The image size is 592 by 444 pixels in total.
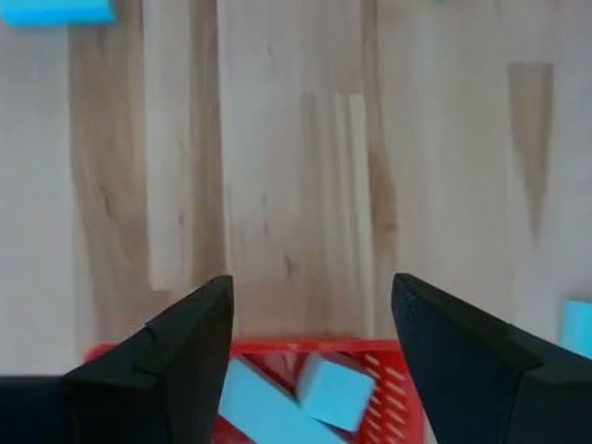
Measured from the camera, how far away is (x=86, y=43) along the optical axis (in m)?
0.23

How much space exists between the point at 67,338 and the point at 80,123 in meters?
0.12

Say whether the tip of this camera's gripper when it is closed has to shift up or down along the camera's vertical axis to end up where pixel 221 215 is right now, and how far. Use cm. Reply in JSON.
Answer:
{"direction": "up", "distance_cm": 2.4}

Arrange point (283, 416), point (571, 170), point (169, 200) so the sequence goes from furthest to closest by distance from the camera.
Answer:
point (571, 170) → point (169, 200) → point (283, 416)

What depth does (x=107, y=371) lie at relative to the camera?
0.185 ft

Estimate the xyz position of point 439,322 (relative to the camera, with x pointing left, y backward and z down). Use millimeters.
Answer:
(-29, -82, 20)

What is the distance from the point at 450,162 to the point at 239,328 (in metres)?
0.16

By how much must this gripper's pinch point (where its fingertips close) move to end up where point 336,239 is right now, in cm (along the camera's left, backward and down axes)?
(-1.8, -13.1, -0.9)

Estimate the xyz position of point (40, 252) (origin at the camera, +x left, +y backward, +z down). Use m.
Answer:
(0.146, -0.222, 0.017)

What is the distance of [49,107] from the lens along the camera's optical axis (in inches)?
8.90

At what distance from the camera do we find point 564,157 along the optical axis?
25.9cm

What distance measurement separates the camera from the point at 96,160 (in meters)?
0.23

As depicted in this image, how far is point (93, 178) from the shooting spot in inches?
8.94

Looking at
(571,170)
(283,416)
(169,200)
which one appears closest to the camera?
(283,416)

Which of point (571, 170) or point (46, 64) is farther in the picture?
point (571, 170)

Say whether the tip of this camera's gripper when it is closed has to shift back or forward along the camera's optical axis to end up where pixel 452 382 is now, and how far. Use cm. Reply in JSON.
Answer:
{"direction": "back", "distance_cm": 3.2}

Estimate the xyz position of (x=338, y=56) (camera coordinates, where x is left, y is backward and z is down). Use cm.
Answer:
(-2.6, -24.6, -10.2)

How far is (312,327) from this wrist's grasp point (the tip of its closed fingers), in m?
0.14

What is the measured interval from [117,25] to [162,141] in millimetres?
74

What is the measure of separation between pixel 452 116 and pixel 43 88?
0.806 feet

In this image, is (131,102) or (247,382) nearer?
(247,382)

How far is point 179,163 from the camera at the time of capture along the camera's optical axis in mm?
233

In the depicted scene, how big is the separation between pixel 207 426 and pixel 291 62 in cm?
21.4

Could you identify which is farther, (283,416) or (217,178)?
(217,178)

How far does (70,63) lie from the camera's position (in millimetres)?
229

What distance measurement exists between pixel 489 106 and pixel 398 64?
0.06m

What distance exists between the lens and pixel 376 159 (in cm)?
24.6
